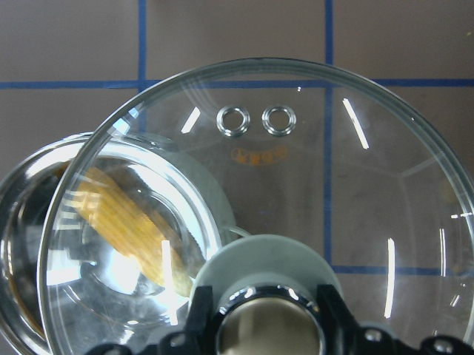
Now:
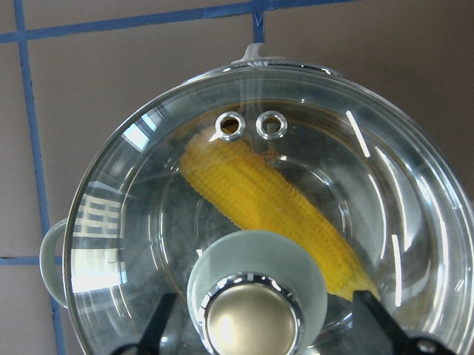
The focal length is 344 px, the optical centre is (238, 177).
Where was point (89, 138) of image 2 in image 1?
[12, 165]
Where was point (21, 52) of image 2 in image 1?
out of view
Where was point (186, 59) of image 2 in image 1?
[89, 114]
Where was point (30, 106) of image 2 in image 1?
out of view
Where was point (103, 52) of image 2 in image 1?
[29, 103]
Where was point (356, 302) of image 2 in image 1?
on the gripper
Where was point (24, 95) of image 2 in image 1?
out of view
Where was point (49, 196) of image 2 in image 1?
out of view
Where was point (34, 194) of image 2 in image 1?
out of view
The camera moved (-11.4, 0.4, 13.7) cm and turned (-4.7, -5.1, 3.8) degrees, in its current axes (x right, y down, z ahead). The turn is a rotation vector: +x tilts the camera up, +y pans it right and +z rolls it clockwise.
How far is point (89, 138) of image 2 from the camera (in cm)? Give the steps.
In image 1: (12, 165)
Lens distortion: small
Corrected for the turn = (12, 165) rotated by (4.7, 5.1, -3.8) degrees = (51, 151)
Parallax in x = 51 − 89 = -38 px
Pixels from centre = 51 − 238 = -187 px
Depth = (focal length × move right − pixels from centre × move ahead) ÷ parallax = (344 × (-11.4) − (-187) × 13.7) ÷ (-38) = (-3921.6 − (-2561.9)) ÷ (-38) = -1359.7 ÷ (-38) = 35.8 cm
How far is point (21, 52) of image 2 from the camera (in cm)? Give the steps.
In image 1: out of view, so can't triangulate
Depth by eye ≈ 35.6 cm
